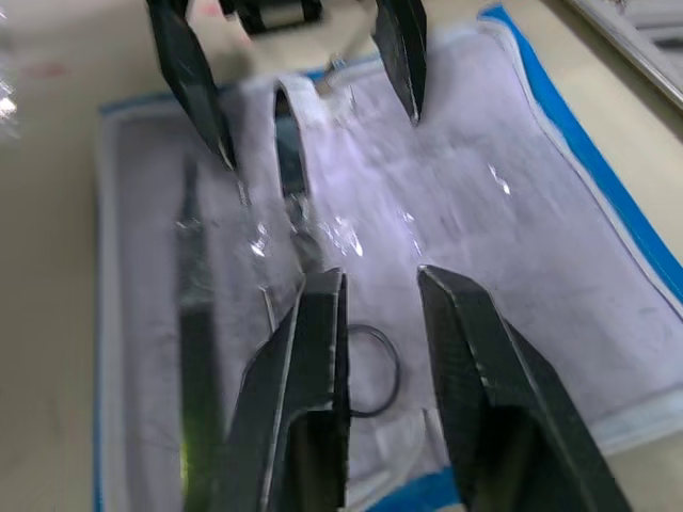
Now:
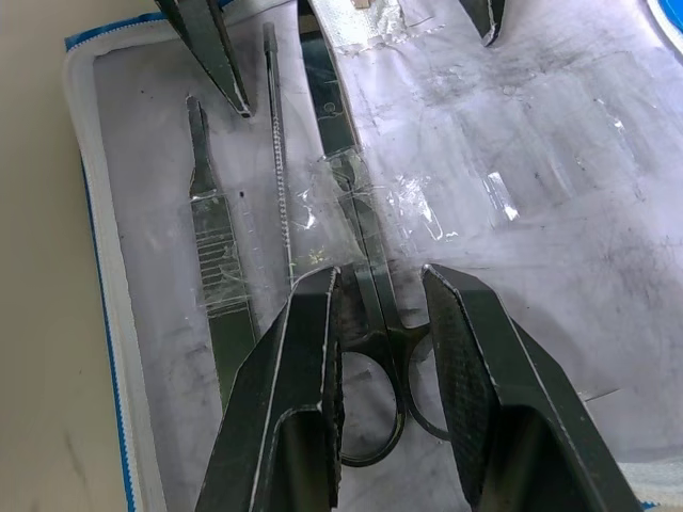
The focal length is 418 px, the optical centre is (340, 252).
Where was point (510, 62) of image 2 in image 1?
[429, 139]
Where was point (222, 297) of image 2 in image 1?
[192, 299]
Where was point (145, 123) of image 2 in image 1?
[150, 170]
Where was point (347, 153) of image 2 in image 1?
[300, 199]
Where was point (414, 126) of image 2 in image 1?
[353, 182]
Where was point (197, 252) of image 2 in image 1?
[178, 265]
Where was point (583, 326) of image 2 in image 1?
hidden
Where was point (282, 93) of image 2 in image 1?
[255, 153]
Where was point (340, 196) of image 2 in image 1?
[291, 229]
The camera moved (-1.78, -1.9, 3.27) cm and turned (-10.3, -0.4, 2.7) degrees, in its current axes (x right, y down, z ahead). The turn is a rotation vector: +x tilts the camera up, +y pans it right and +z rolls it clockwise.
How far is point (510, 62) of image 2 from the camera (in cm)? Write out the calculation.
Match in image 1: (429, 139)
Lens distortion: small
Without the rotation = (429, 139) rotated by (10.3, 0.4, -2.7) degrees = (431, 48)
Shift in x = 431 - 510 = -79 px
Pixels from centre = 431 - 340 = 91 px
Depth = (focal length * move right - pixels from centre * move ahead) / shift = (418 * (-1.78) - 91 * 3.27) / (-79) = (-744.04 - 297.57) / (-79) = -1041.61 / (-79) = 13.2 cm
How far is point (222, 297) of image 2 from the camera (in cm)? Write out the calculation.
Match in image 1: (192, 299)
Lens distortion: small
Without the rotation = (192, 299) rotated by (10.3, 0.4, -2.7) degrees = (197, 230)
Shift in y = 230 - 297 = -67 px
Pixels from centre = 230 - 252 = -22 px
Depth = (focal length * move down - pixels from centre * move ahead) / shift = (418 * (-1.9) - (-22) * 3.27) / (-67) = (-794.2 - (-71.94)) / (-67) = -722.26 / (-67) = 10.8 cm
